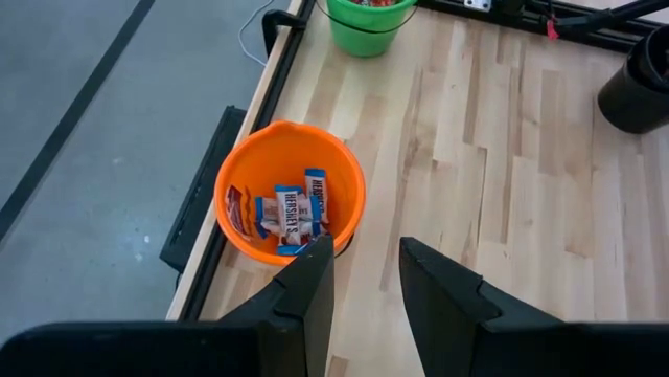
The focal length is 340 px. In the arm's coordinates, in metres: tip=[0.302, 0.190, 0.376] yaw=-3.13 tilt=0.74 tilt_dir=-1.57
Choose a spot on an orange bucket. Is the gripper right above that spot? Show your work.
Orange bucket: pixel (291, 147)
Where the gripper would land: (343, 313)
Offset right in the image: about -0.069 m
Offset up in the image: about 0.198 m
Image right, in the arm's axes = (cos(yaw), sin(yaw)) = (cos(-3.13), sin(-3.13)) = (-1.000, -0.012)
Image up, in the arm's axes = (-sin(yaw), cos(yaw)) = (0.012, -1.000)
Move = offset right * image right + offset up * image up = -0.069 * (-1.000, -0.012) + 0.198 * (0.012, -1.000) = (0.071, -0.197) m
Target = tip + move = (0.302, 0.190) + (0.071, -0.197) = (0.373, -0.007) m
Distance to move = sqrt(0.071^2 + (-0.197)^2) = 0.209 m
Lined up (within 0.02 m)? 0.209 >= 0.02, so no
